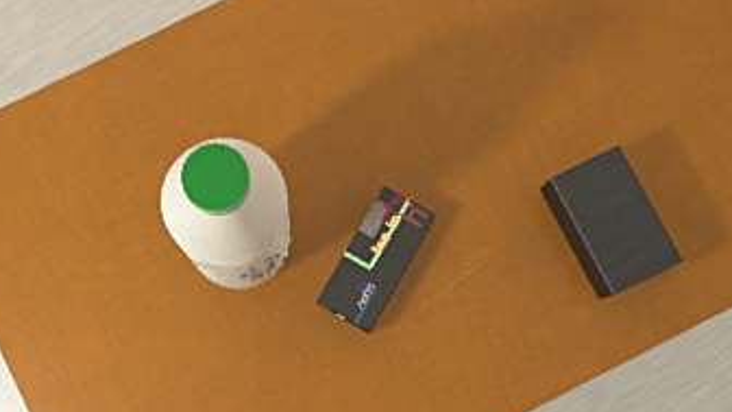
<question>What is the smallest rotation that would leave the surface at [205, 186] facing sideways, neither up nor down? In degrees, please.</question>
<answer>90</answer>
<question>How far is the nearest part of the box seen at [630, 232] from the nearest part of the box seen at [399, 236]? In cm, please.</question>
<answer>6.6</answer>
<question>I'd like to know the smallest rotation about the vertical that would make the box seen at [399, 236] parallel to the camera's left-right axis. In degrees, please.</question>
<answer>61</answer>
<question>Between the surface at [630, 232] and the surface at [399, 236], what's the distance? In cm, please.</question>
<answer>13.0</answer>
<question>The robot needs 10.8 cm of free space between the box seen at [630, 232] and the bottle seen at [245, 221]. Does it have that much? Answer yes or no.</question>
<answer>Yes</answer>
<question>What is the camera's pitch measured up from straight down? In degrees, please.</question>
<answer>11</answer>
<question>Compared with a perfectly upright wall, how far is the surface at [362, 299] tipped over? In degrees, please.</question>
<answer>90</answer>
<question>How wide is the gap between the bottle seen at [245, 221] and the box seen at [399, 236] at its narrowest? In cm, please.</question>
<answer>2.9</answer>
